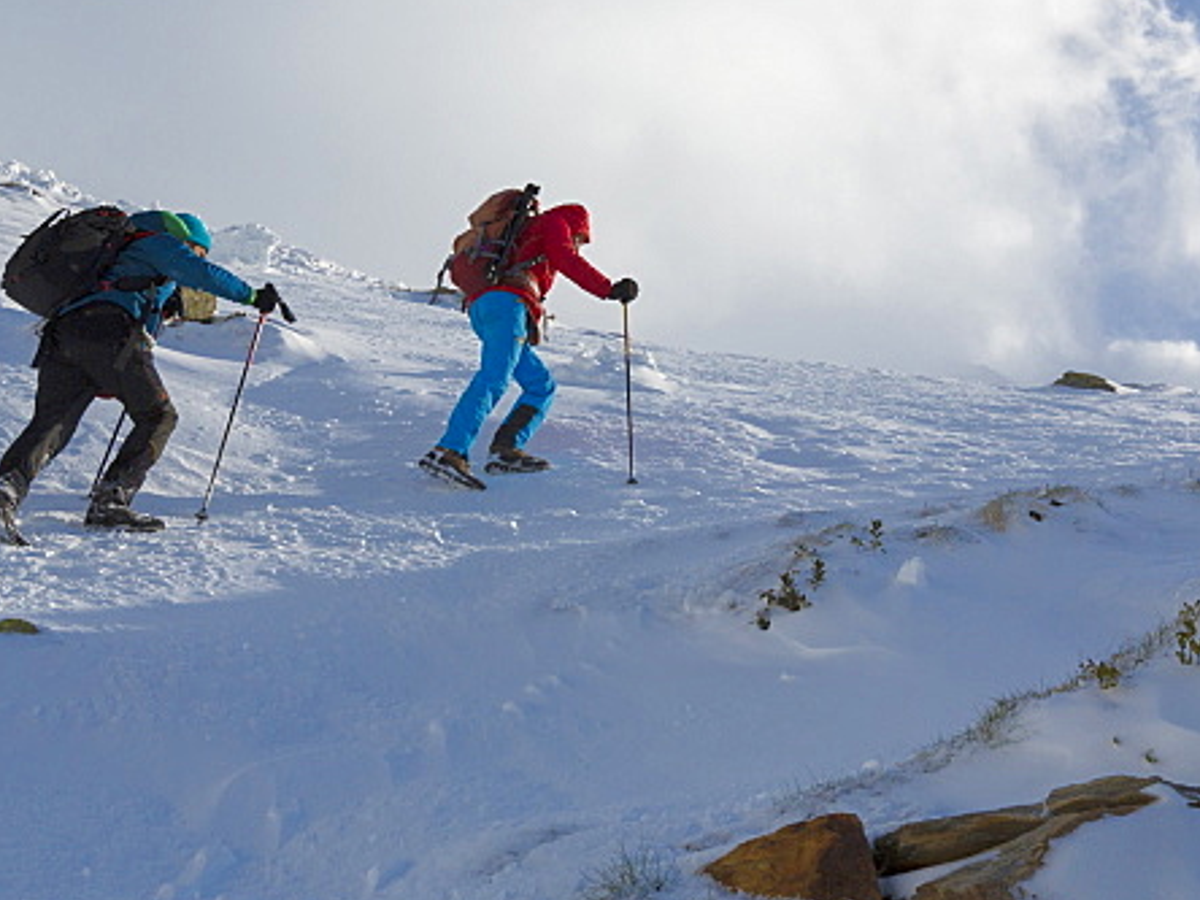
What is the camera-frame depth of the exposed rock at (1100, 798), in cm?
308.3
